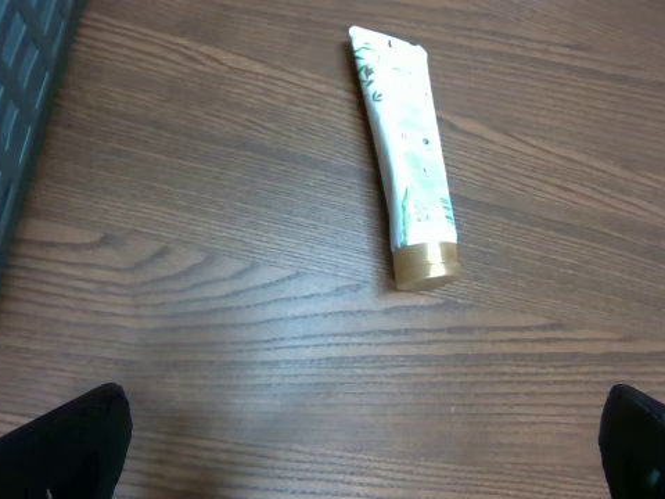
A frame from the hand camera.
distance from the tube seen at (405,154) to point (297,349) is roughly 16.0 centimeters
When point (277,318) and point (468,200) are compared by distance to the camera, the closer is point (277,318).
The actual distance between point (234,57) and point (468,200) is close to 22.2 centimeters.
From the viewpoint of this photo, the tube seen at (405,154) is 32.5 centimeters away.
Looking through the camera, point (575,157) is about 40.7 centimeters away.
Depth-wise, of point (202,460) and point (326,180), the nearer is point (202,460).
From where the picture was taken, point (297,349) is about 32.3 centimeters away.
